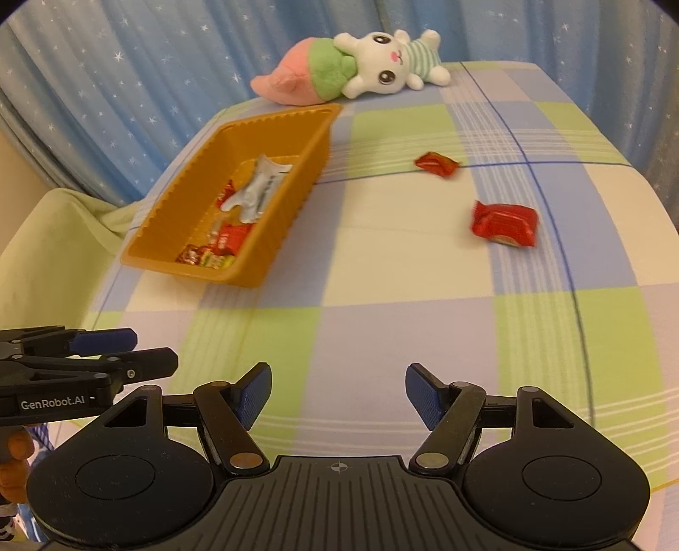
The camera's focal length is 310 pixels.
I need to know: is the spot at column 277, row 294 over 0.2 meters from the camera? yes
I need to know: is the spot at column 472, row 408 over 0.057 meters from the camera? yes
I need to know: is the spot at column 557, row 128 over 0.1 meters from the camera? yes
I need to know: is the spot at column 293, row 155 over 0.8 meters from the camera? no
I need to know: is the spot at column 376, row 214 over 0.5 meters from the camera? no
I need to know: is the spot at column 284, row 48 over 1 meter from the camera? no
